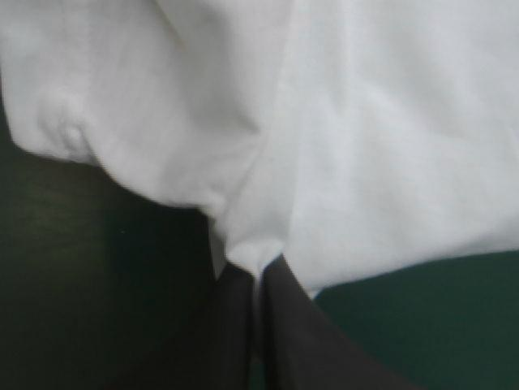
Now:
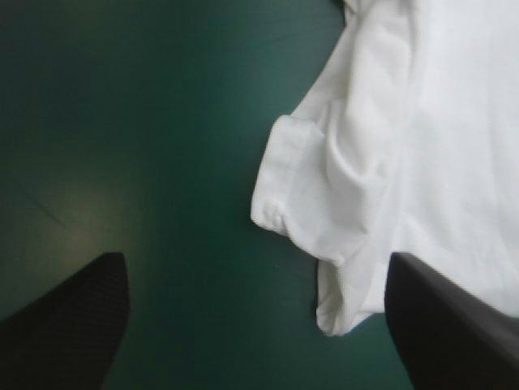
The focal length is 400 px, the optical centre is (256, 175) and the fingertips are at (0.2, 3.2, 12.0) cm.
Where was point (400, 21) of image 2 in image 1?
out of view
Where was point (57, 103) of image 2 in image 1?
out of view
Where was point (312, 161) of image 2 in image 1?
out of view
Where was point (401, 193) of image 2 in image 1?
[344, 32]
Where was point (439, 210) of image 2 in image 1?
[431, 56]
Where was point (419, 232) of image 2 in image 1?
[392, 114]
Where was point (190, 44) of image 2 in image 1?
out of view
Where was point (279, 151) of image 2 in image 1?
out of view
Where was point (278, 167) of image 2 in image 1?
[43, 10]
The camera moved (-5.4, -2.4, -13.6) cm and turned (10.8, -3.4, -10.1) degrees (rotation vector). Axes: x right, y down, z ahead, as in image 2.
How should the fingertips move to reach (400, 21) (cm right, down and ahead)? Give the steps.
In image 1: out of view, so can't triangulate
Estimated depth: about 24.5 cm
Right of the camera: about 8.7 cm
Down from the camera: about -9.3 cm
Offset = (right, down, depth) - fingertips = (8.7, -9.3, 24.5) - (0.2, 3.2, 12.0) = (8.5, -12.5, 12.5) cm
If I closed now, would that point be between the fingertips? no
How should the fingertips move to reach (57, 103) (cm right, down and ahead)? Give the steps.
In image 1: out of view, so can't triangulate
Estimated depth: about 26.8 cm
Right of the camera: about -13.2 cm
Down from the camera: about -4.7 cm
Offset = (right, down, depth) - fingertips = (-13.2, -4.7, 26.8) - (0.2, 3.2, 12.0) = (-13.4, -7.9, 14.8) cm
If I closed now, would that point be between the fingertips? no
